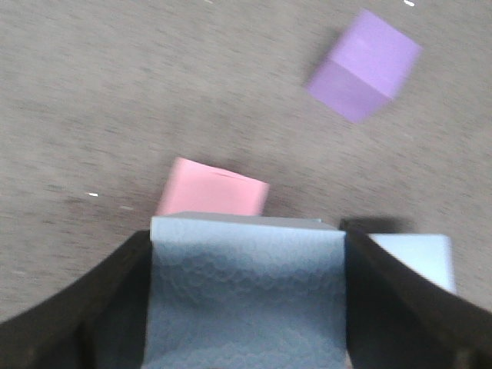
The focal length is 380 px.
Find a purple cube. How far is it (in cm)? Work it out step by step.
Location: (364, 71)
Edges: (333, 48), (397, 92)
Size in the image = sqrt((397 - 333)**2 + (92 - 48)**2) = 78 px
Real size ~ 6.2 cm
Depth = focal length * real size / size in the image = 380 * 6.2 / 78 = 30.2 cm
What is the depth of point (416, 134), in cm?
37.1
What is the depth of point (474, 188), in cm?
36.9
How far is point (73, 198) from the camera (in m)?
0.290
